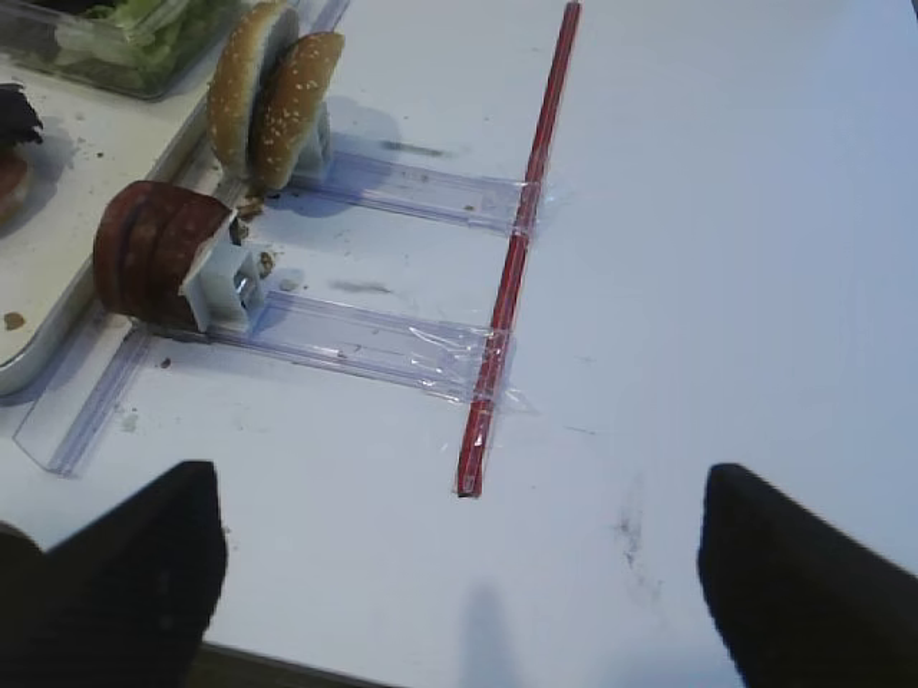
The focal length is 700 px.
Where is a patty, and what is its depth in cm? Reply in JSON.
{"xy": [152, 251], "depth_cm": 29.5}
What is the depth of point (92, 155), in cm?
40.1
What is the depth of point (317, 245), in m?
0.375
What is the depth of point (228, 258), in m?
0.309
